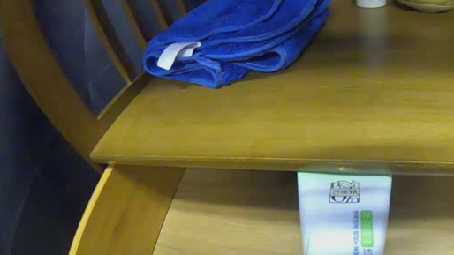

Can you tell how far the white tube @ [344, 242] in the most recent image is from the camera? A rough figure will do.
12 centimetres
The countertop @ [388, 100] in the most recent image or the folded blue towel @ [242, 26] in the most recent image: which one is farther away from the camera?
the folded blue towel
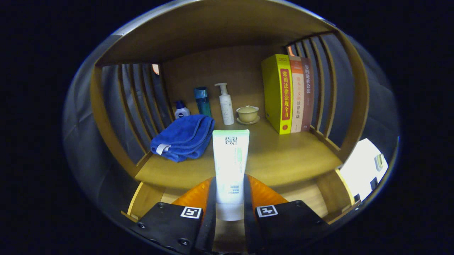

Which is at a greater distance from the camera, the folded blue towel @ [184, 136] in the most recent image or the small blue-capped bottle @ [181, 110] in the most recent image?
the small blue-capped bottle
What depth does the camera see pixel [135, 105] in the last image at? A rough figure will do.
28 centimetres
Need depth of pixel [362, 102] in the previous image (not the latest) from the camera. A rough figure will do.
20 centimetres
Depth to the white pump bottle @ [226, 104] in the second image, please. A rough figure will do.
47 centimetres
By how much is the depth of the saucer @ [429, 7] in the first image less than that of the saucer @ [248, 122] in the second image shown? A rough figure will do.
16 centimetres
